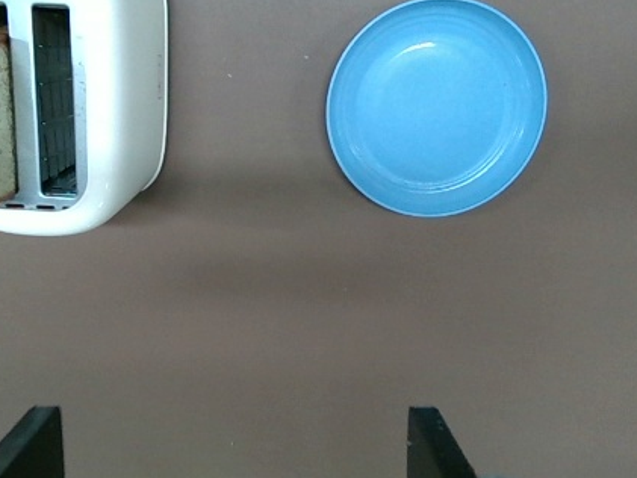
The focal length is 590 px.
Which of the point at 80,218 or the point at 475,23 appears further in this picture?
the point at 475,23

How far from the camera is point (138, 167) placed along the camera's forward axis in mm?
448

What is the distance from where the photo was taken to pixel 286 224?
580mm

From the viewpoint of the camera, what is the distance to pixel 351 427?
0.660 m

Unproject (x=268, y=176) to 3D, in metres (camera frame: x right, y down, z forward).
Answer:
(-0.049, -0.061, 0.564)

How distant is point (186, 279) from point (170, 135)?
0.485 ft

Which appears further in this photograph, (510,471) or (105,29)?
(510,471)

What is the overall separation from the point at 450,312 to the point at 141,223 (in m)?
0.327

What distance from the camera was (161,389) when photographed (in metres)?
0.634

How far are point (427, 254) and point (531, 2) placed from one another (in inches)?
9.97

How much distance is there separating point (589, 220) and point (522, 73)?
16.7cm

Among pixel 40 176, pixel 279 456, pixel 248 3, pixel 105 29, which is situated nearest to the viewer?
pixel 105 29

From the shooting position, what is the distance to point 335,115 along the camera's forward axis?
1.736ft

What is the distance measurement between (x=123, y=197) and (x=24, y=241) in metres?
0.211

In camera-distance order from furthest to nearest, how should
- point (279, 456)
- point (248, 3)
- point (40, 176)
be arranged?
1. point (279, 456)
2. point (248, 3)
3. point (40, 176)

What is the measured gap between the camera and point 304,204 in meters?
0.575

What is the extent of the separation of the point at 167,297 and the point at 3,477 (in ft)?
1.613

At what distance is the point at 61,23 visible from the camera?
388 millimetres

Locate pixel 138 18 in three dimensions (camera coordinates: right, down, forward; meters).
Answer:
(-0.132, -0.161, 0.410)

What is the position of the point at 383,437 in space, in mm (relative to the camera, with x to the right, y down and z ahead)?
(70, 217, 666)

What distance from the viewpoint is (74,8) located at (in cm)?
35.6

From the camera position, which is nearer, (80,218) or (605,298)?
(80,218)

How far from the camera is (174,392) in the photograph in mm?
636
